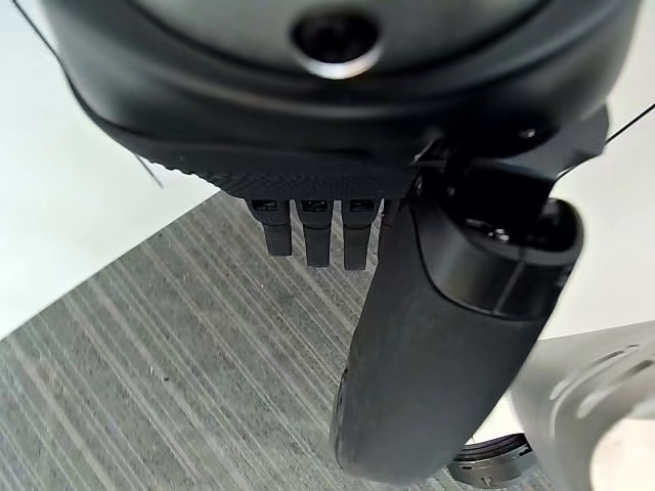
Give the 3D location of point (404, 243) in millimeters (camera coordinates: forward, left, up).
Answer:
(65, -13, 3)

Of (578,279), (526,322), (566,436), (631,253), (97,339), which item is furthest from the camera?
(97,339)

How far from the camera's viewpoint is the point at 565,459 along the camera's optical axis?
23.0cm

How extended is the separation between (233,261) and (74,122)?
0.33 metres

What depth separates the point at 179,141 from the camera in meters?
0.06

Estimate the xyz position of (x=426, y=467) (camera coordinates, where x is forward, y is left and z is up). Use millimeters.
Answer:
(92, -24, -62)

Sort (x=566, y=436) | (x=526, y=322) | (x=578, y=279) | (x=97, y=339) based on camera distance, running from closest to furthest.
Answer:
(x=526, y=322) < (x=566, y=436) < (x=578, y=279) < (x=97, y=339)

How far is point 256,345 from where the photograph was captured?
0.60m

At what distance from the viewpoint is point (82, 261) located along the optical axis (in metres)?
0.54

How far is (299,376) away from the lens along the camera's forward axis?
0.59m

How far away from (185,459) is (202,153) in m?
0.65

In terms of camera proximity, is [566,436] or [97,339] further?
[97,339]

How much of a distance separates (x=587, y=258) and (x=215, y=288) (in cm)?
61.7

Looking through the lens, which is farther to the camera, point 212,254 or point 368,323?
point 212,254

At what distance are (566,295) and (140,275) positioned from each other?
75.4 centimetres

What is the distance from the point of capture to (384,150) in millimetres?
60

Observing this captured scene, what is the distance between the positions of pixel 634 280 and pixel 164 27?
53.3cm

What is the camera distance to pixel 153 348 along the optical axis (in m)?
0.57

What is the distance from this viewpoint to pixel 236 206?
0.66m

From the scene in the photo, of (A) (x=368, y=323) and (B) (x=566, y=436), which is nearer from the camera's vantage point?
(A) (x=368, y=323)

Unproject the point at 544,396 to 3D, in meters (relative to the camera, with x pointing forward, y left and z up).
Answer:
(0.255, -0.165, -0.114)

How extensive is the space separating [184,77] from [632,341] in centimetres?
33.8

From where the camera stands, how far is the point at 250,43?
1.77 inches
